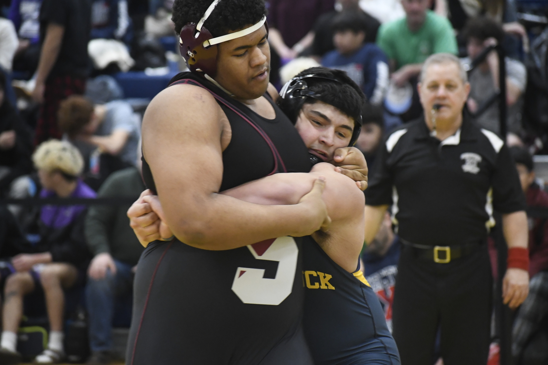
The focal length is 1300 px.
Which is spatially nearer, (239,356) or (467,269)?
(239,356)

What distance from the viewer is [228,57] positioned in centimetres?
382

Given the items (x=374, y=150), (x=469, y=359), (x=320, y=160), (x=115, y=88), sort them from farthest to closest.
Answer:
1. (x=115, y=88)
2. (x=374, y=150)
3. (x=469, y=359)
4. (x=320, y=160)

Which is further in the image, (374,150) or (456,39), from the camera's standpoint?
(456,39)

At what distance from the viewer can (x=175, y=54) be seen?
18.2m

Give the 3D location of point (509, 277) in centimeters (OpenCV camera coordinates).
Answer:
(139, 56, 768)

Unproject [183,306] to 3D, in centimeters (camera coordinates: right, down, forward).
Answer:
(-25, 35, 366)

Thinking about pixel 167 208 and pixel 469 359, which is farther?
pixel 469 359

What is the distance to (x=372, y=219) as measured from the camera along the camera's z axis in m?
8.09

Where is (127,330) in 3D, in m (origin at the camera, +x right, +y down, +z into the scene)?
(-1.18, 1.20, 10.50)

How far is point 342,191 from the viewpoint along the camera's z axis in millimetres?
4000

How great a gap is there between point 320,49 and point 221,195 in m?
11.0

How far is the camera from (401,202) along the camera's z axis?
782 cm

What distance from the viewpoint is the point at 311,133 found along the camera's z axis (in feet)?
14.5

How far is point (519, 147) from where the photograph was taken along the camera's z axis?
32.8ft

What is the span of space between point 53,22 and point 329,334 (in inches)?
298

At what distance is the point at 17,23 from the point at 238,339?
1298cm

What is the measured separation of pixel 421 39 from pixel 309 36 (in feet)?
7.35

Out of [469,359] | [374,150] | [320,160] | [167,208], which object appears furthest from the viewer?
[374,150]

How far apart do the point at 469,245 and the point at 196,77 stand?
3976 millimetres

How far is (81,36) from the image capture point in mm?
11531

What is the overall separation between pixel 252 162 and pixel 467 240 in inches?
155

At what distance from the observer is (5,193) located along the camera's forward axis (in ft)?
39.7
